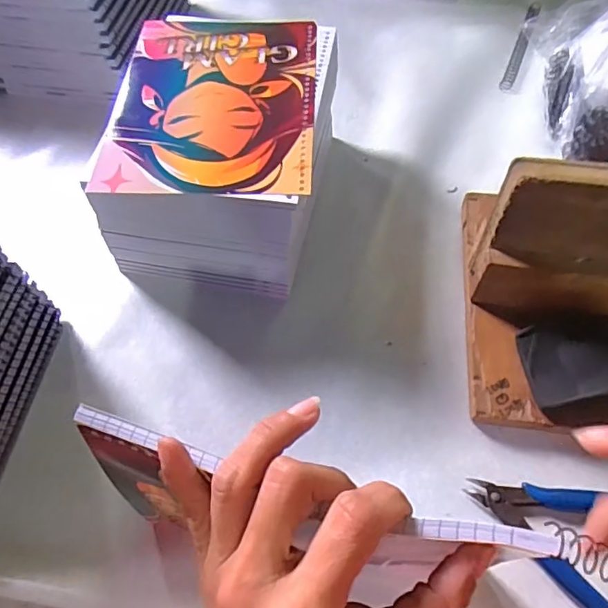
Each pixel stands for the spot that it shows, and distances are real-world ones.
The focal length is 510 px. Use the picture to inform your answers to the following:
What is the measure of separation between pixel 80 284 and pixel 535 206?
1.255 ft

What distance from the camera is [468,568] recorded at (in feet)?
0.612

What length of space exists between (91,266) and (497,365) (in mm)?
374

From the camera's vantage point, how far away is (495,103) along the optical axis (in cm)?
51.8

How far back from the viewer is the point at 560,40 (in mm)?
535

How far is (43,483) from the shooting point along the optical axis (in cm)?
33.6

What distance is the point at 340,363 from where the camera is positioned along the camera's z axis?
0.374m

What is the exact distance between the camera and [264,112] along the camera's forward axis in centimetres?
36.4

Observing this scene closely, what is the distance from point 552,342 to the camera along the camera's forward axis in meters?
0.355

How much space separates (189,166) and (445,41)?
1.309ft

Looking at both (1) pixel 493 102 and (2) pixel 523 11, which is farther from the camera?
(2) pixel 523 11

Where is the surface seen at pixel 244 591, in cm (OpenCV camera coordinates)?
(-2.0, 9.8, 17.3)

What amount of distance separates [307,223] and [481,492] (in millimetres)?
249

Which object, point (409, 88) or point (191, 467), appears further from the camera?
point (409, 88)

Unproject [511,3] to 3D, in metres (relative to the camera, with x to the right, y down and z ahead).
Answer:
(0.252, -0.365, 0.616)

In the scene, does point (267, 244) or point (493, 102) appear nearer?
point (267, 244)

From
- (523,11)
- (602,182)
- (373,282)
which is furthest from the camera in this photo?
(523,11)

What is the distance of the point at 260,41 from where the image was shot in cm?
41.0

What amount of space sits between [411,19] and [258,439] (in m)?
0.586

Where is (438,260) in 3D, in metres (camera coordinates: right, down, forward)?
(0.112, -0.037, 0.424)

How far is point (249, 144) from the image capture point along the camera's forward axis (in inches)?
13.75

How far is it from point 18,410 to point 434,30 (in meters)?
0.578

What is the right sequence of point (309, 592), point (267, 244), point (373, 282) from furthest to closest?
point (373, 282) > point (267, 244) > point (309, 592)
